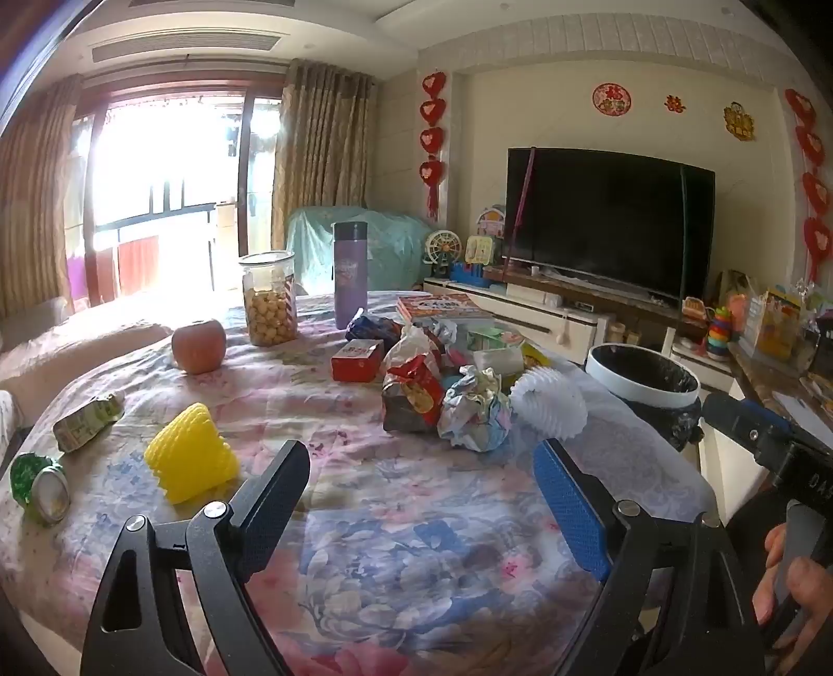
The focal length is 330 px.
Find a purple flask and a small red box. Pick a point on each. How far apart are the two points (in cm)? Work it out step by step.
Purple flask: at (350, 273), depth ≈ 53.1 cm
Small red box: at (358, 358), depth ≈ 37.0 cm
Difference in the image plane ≈ 15.3 cm
Depth difference = 53.1 - 37.0 = 16.1 cm
Straight-line distance = sqrt(difference in the image plane^2 + depth difference^2) = sqrt(15.3^2 + 16.1^2) = 22.2 cm
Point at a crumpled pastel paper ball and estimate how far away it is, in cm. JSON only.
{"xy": [474, 410], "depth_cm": 25.7}
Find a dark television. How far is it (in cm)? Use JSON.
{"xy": [609, 219], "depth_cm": 126.3}
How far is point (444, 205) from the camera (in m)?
1.93
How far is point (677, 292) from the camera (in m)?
1.15
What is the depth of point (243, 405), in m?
0.31
